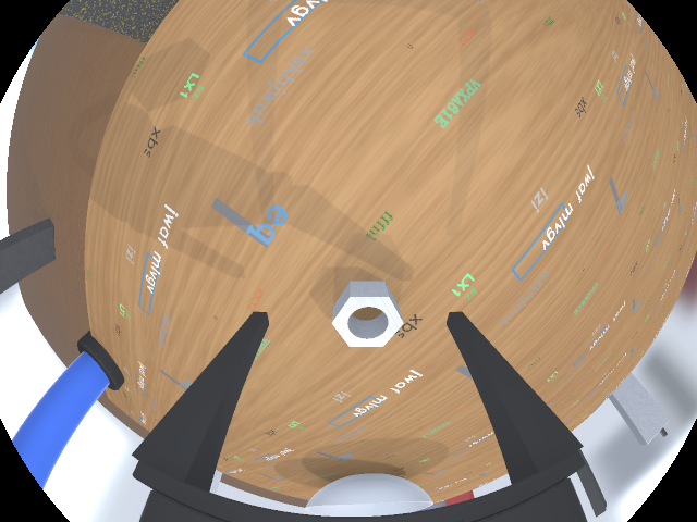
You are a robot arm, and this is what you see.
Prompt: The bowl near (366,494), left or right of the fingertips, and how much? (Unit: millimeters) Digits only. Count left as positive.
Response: -17

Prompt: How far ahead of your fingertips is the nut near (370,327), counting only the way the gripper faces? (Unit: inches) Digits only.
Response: 0.7

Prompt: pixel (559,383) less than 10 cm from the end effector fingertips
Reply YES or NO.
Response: NO

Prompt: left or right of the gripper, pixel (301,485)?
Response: left

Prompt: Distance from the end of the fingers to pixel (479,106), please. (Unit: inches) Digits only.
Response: 4.9

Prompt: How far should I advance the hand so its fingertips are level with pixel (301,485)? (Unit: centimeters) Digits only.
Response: 1.8

